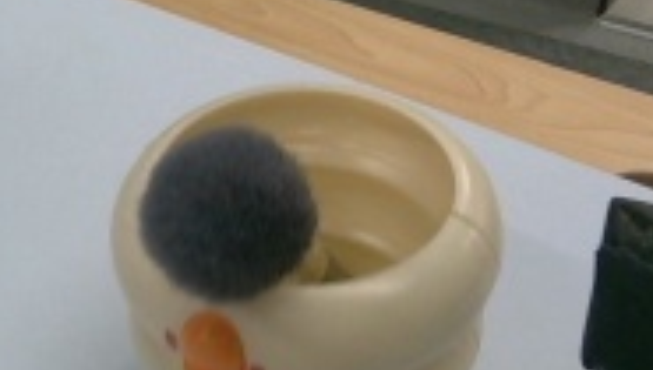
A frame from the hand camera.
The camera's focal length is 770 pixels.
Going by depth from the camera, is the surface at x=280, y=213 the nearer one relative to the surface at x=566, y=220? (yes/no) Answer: Yes.
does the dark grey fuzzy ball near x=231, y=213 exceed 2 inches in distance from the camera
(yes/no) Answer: Yes.
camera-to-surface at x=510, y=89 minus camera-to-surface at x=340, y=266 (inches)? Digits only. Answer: 7.2
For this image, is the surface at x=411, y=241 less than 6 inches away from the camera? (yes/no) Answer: No.
